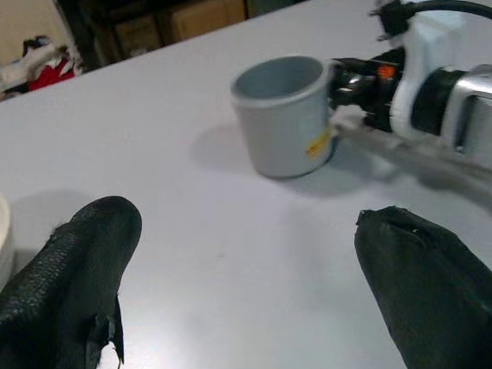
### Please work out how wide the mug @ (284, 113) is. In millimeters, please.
Approx. 73 mm.

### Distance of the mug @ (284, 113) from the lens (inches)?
Approx. 10.1 in.

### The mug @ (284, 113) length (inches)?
Approx. 4.0 in.

